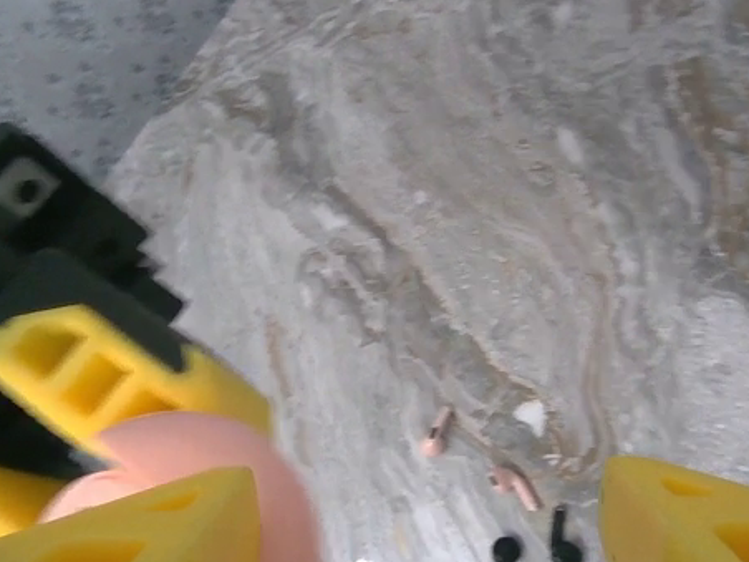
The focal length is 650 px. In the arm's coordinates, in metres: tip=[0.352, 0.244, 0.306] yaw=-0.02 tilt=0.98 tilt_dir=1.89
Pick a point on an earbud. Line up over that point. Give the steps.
Earbud: pixel (569, 556)
Where the gripper would land: (683, 535)
Gap right in the image ≈ -0.059 m
Gap up in the image ≈ -0.008 m
Image right, in the arm's axes = (cos(yaw), sin(yaw)) = (cos(-0.02), sin(-0.02)) = (1.000, -0.020)
Image up, in the arm's axes = (-sin(yaw), cos(yaw)) = (0.020, 1.000)
Move = gap right × image right + gap up × image up = -0.059 × (1.000, -0.020) + (-0.008) × (0.020, 1.000) = (-0.059, -0.007) m
New position = tip + move = (0.352, 0.244) + (-0.059, -0.007) = (0.293, 0.237) m
Length of the move = √((-0.059)² + (-0.007)²) = 0.059 m
Lined up before the move (within 0.02 m)? 0.059 ≥ 0.02, so no
